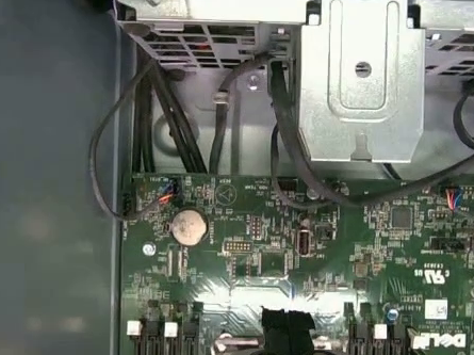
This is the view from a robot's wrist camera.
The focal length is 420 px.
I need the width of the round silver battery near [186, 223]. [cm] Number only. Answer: 2
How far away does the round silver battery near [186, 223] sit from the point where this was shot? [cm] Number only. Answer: 24
